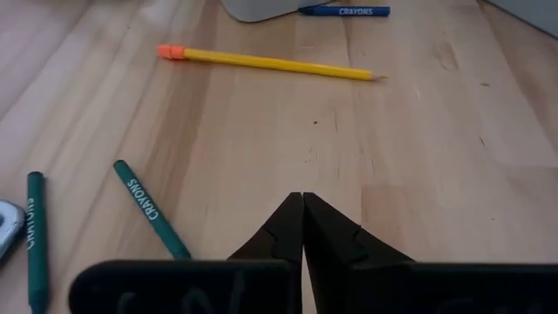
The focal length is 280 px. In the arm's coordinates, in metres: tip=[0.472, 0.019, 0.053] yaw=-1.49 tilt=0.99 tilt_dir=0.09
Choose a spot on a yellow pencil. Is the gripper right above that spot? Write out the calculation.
Yellow pencil: at (271, 63)
Where the gripper would land: (301, 255)
Gap right in the image ≈ -0.018 m
Gap up in the image ≈ 0.149 m
Image right, in the arm's axes = (cos(yaw), sin(yaw)) = (cos(-1.49), sin(-1.49)) = (0.081, -0.997)
Image up, in the arm's axes = (-sin(yaw), cos(yaw)) = (0.997, 0.081)
Move = gap right × image right + gap up × image up = -0.018 × (0.081, -0.997) + 0.149 × (0.997, 0.081) = (0.147, 0.030) m
Target = tip + move = (0.472, 0.019) + (0.147, 0.030) = (0.619, 0.049) m
Length of the move = √(0.147² + 0.030²) = 0.150 m
Lined up (within 0.02 m)? 0.150 ≥ 0.02, so no
